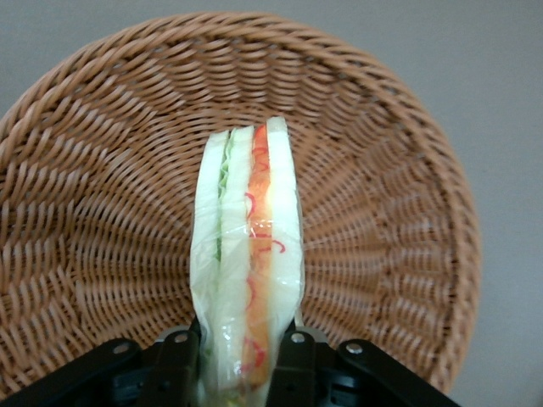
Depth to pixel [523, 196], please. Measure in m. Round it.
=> 0.26 metres.
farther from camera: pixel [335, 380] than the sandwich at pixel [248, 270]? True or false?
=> False.
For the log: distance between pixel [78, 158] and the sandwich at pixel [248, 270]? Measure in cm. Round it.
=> 14 centimetres.
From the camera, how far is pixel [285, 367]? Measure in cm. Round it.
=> 10 centimetres.
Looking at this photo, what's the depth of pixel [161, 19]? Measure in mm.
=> 173 millimetres.
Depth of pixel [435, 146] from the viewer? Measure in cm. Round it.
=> 19 centimetres.
